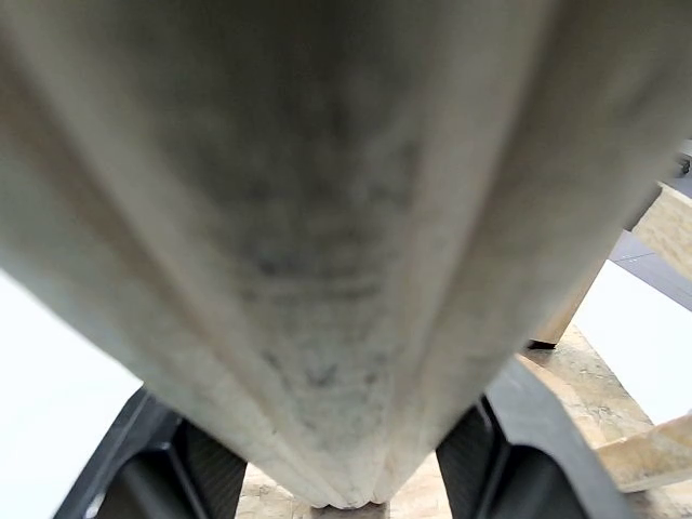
- distance from camera to the spot at pixel (543, 266): 4.5 cm
- distance camera to the spot at pixel (680, 302): 29.7 cm
- viewer distance to the spot at pixel (12, 40): 3.0 cm
- the spot at pixel (148, 404) depth: 6.1 cm
- the spot at pixel (302, 469) z distance from camera: 7.3 cm
- straight-line distance the spot at pixel (543, 266) to the spot at pixel (236, 458): 6.7 cm
- estimated depth of the spot at pixel (130, 183): 3.7 cm
